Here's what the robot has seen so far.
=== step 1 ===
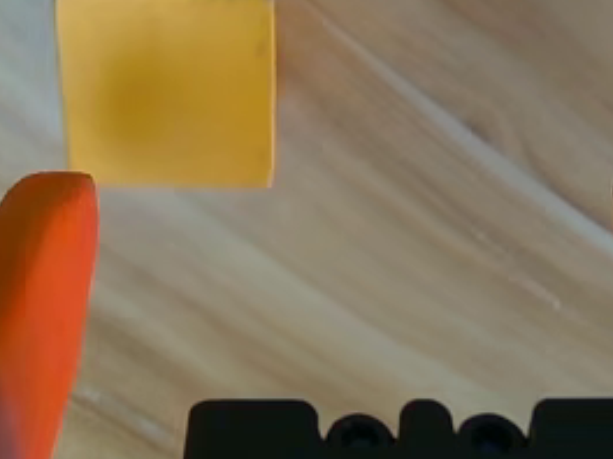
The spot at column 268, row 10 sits 160 millimetres from the camera.
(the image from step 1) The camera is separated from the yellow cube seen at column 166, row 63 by 164 millimetres.
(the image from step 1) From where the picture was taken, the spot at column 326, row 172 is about 218 millimetres away.
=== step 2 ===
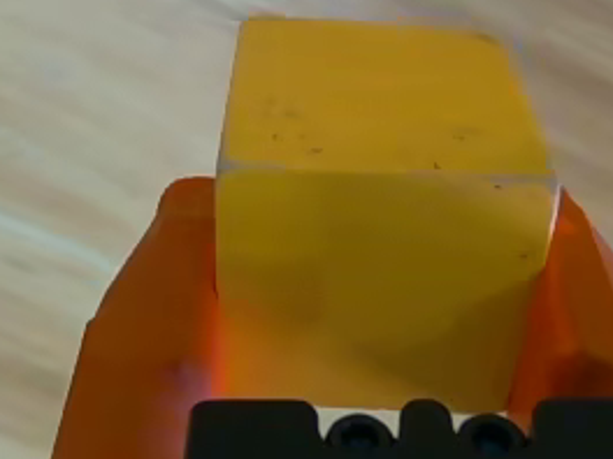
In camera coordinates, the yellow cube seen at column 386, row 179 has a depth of 114 millimetres.
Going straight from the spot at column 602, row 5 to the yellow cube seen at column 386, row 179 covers 139 millimetres.
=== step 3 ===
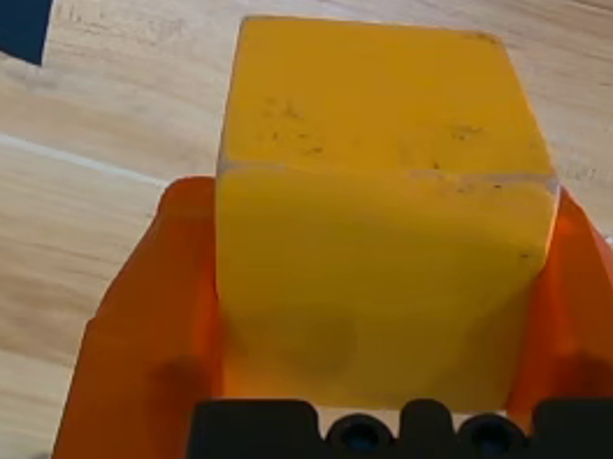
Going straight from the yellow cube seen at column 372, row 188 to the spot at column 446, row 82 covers 25 millimetres.
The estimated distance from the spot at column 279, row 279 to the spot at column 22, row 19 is 176 millimetres.
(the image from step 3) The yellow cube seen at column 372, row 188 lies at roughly 114 millimetres from the camera.
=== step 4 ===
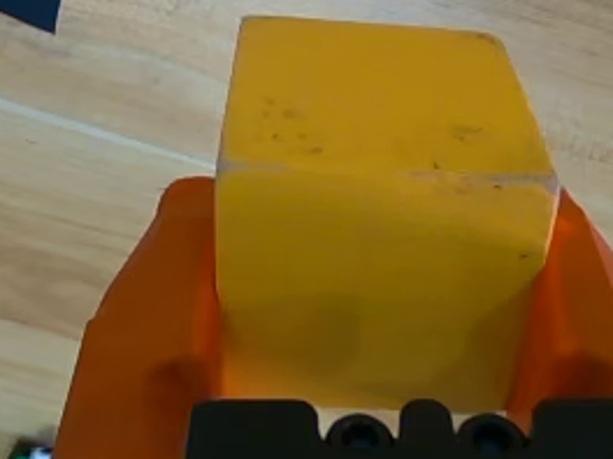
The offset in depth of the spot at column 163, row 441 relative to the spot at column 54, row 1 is -162 millimetres.
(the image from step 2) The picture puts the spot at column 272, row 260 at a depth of 121 millimetres.
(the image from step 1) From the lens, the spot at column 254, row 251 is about 227 millimetres away.
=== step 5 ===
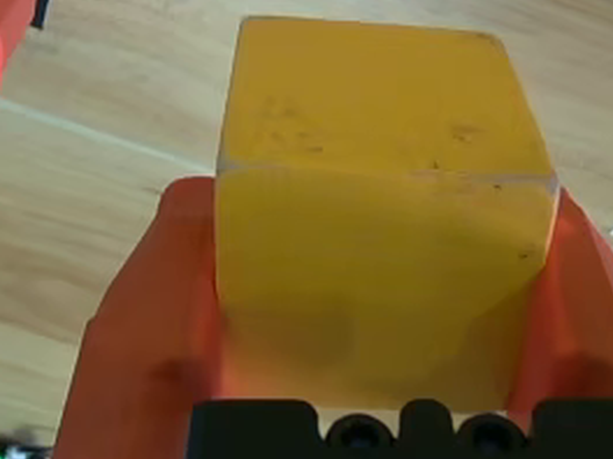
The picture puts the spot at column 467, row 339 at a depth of 129 millimetres.
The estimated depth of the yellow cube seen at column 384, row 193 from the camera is 115 millimetres.
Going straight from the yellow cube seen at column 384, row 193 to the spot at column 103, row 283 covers 219 millimetres.
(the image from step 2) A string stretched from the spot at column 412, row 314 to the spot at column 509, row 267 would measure 15 millimetres.
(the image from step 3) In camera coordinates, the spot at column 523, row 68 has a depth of 261 millimetres.
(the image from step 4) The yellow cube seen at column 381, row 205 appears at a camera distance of 116 millimetres.
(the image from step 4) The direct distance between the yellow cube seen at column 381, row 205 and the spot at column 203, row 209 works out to 33 millimetres.
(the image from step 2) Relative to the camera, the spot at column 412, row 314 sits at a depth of 126 millimetres.
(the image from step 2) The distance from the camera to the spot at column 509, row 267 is 122 millimetres.
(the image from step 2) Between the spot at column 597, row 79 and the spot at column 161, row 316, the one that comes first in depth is the spot at column 161, row 316.
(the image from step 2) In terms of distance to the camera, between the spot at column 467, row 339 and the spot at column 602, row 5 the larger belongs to the spot at column 602, row 5.
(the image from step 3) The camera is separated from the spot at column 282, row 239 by 119 millimetres.
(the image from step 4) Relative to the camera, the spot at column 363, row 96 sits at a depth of 126 millimetres.
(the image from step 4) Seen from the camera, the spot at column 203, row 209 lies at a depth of 136 millimetres.
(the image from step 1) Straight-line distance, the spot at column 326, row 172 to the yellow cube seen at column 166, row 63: 64 millimetres.
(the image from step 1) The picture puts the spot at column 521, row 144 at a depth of 216 millimetres.
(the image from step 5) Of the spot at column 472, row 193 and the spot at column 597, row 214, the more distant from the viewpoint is the spot at column 597, row 214.
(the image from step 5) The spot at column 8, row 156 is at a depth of 290 millimetres.
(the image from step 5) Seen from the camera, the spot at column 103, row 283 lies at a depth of 318 millimetres.
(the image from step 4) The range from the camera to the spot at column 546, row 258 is 121 millimetres.
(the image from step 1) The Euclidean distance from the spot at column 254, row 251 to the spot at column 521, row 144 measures 70 millimetres.
